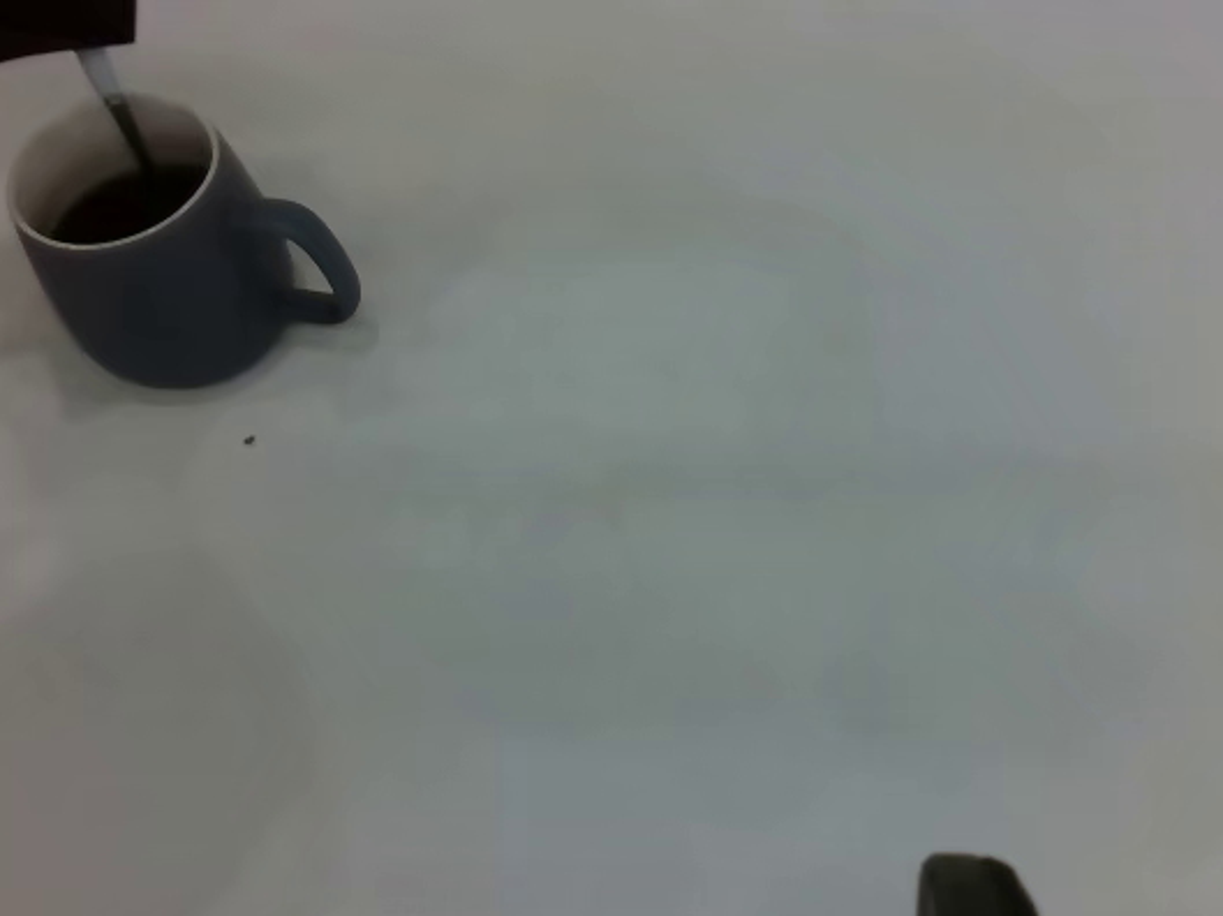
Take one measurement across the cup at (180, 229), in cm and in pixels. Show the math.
Actual size ≈ 9.2 cm
Edges: (48, 297), (258, 190)
Apparent size = √((258 − 48)² + (297 − 190)²) = 236 px
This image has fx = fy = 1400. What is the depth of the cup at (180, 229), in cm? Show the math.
Distance = focal length × actual size ÷ apparent size = 1400 × 9.2 ÷ 236 = 54.6 cm
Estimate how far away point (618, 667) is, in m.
0.525
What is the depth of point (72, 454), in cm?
58.4
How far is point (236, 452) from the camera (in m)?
0.581
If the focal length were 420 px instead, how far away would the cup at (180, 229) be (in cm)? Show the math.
Distance = focal length × actual size ÷ apparent size = 420 × 9.2 ÷ 236 = 16.4 cm
